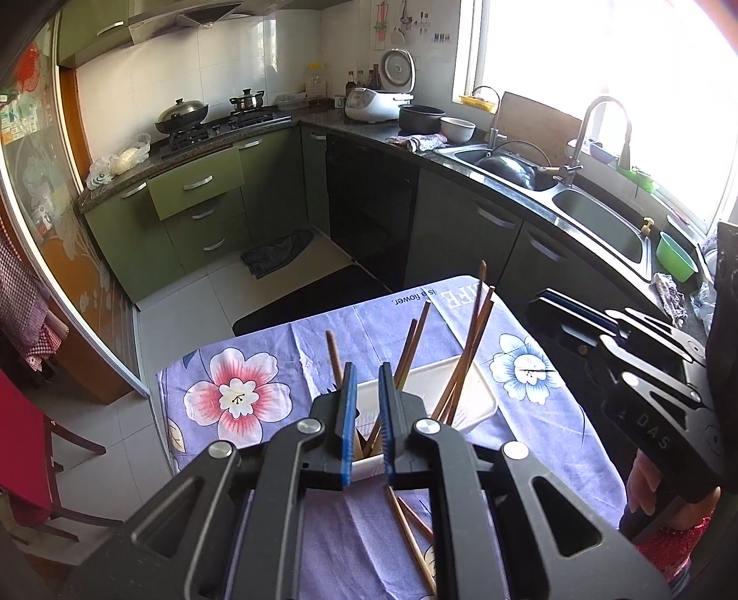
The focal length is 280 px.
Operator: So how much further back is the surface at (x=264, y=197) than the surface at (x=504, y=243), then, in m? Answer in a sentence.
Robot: The surface at (x=264, y=197) is 0.756 metres farther back.
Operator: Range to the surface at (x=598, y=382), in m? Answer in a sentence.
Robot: The camera is 0.092 metres from the surface at (x=598, y=382).
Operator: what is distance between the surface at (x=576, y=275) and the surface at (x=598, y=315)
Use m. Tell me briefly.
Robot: Around 0.651 metres.
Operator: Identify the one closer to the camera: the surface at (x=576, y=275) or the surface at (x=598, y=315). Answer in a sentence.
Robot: It looks like the surface at (x=598, y=315) is nearer.
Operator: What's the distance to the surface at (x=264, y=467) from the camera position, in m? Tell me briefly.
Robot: Approximately 0.060 metres.
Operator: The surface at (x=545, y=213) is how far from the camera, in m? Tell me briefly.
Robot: Around 0.630 metres.
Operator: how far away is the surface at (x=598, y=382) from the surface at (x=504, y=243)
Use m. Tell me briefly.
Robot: Straight line: 0.768 metres.
